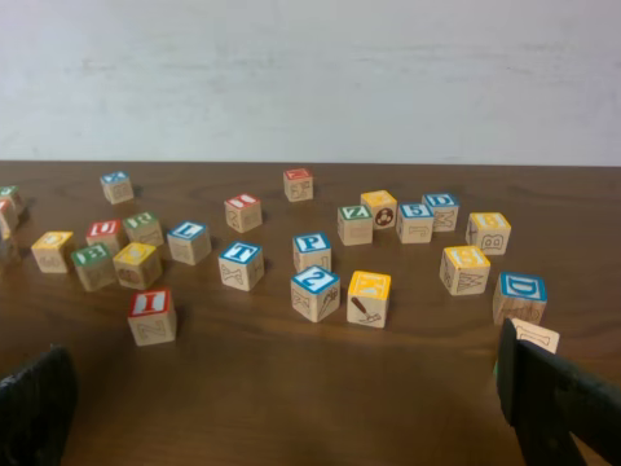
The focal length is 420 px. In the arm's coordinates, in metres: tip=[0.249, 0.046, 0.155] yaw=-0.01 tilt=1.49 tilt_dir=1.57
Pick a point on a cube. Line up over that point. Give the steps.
Cube: pixel (316, 284)
Where the gripper would land: below the picture
Gap right in the picture ≈ 0.014 m
Gap up in the picture ≈ 0.205 m
Picture right, in the arm's axes = (cos(yaw), sin(yaw)) = (cos(-0.01), sin(-0.01)) = (1.000, -0.010)
Picture up, in the arm's axes = (-sin(yaw), cos(yaw)) = (0.010, 1.000)
Move = gap right * picture right + gap up * picture up = 0.014 * (1.000, -0.010) + 0.205 * (0.010, 1.000) = (0.016, 0.205) m
New position = tip + move = (0.249, 0.046) + (0.016, 0.205) = (0.265, 0.251) m
Length of the move = sqrt(0.016^2 + 0.205^2) = 0.206 m
Lined up before the move (within 0.02 m)? 0.206 >= 0.02, so no
